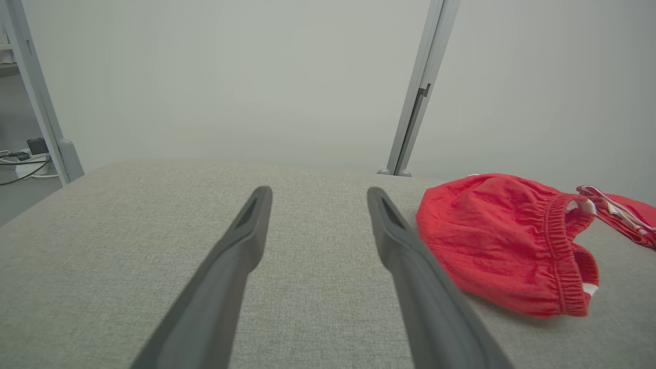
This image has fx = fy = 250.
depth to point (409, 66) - 64.2 cm
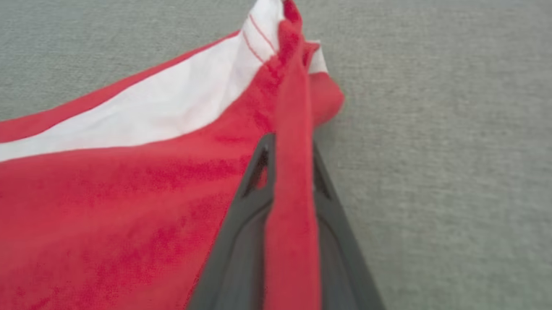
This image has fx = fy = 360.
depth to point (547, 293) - 9.4 cm
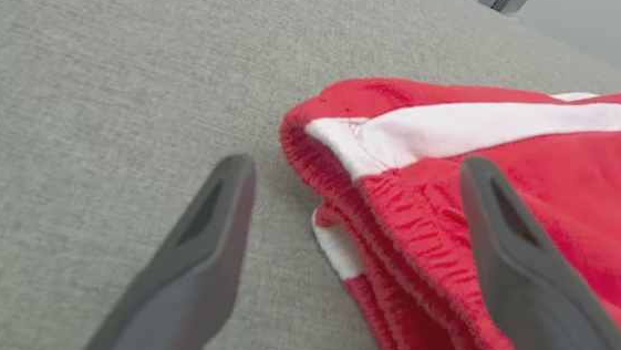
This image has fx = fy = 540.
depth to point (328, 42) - 24.0 cm
